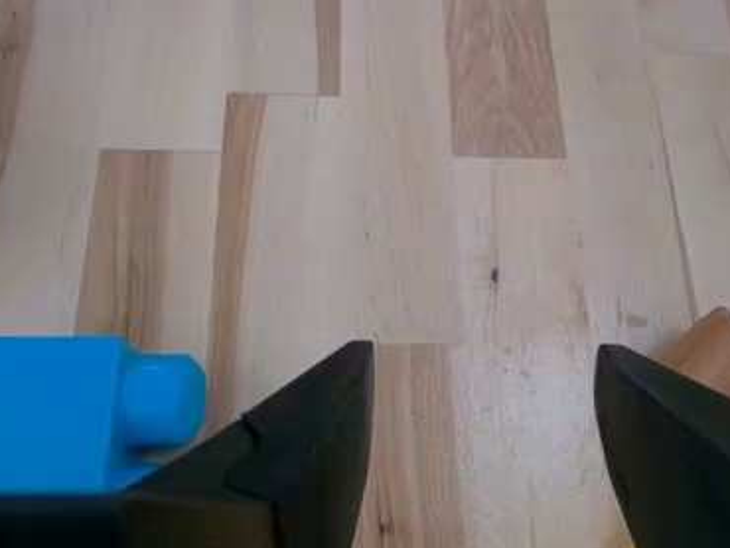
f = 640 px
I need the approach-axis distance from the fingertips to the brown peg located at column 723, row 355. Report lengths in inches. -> The axial distance from the jaws to the brown peg located at column 723, row 355 is 3.3 in.
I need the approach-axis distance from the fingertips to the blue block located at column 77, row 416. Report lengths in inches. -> The axial distance from the jaws to the blue block located at column 77, row 416 is 2.0 in.
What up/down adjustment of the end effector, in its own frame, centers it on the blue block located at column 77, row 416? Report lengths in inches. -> In gripper coordinates, the vertical correction needed to align with the blue block located at column 77, row 416 is 1.8 in down.
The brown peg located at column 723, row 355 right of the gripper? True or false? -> True.
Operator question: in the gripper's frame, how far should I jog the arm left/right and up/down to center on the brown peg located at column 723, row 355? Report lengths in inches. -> To center the brown peg located at column 723, row 355 on the tool axis, the gripper moves 3.3 in right and 1.8 in down.
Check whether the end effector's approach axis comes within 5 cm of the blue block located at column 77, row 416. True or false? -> False.
